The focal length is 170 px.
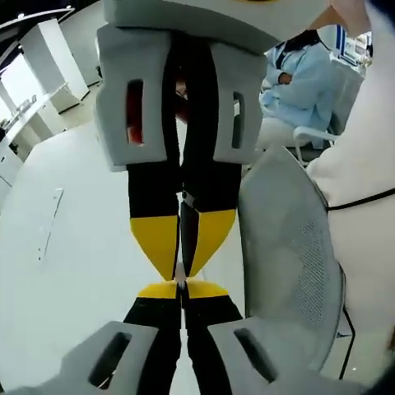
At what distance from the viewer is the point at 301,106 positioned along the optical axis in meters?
0.621

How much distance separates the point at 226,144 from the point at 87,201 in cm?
51.1

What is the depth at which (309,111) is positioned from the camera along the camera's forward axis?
615 millimetres

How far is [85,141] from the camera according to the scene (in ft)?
2.074

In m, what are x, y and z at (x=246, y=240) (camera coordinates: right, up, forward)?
(0.111, -0.096, 0.373)

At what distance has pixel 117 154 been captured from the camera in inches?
2.46

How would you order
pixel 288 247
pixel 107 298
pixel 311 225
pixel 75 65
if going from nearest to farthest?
pixel 311 225 → pixel 288 247 → pixel 107 298 → pixel 75 65

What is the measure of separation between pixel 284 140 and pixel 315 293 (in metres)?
0.731

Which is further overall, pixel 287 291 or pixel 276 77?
pixel 276 77

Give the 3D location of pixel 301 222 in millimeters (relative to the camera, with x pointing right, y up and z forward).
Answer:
(177, -41, 255)

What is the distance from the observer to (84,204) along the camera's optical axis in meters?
0.449

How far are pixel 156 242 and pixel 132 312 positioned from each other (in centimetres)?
3.6

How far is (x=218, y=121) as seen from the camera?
0.070 metres

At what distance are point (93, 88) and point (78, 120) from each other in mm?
1879

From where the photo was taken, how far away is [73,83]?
244.1 centimetres

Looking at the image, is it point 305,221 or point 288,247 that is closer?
point 305,221

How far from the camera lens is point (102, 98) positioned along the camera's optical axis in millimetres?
53
